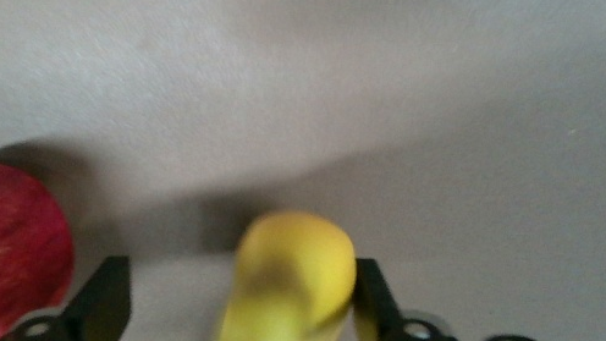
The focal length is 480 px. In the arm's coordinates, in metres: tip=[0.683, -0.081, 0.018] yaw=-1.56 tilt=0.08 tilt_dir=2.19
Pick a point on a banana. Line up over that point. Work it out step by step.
Banana: pixel (279, 303)
Spot straight below the gripper: (240, 291)
Gap right in the image ≈ 0.015 m
Gap up in the image ≈ 0.016 m (as if seen from straight overhead; perspective puts the point's pixel below the landing spot)
Image right, in the arm's axes = (cos(yaw), sin(yaw)) = (cos(-1.56), sin(-1.56)) = (0.011, -1.000)
Image up, in the arm's axes = (-sin(yaw), cos(yaw)) = (1.000, 0.011)
Move = gap right * image right + gap up * image up = 0.015 * (0.011, -1.000) + 0.016 * (1.000, 0.011) = (0.016, -0.015) m
Target = tip + move = (0.683, -0.081) + (0.016, -0.015) = (0.699, -0.096) m
Length of the move = sqrt(0.016^2 + (-0.015)^2) = 0.022 m
Lined up before the move (within 0.02 m)? 0.022 >= 0.02, so no
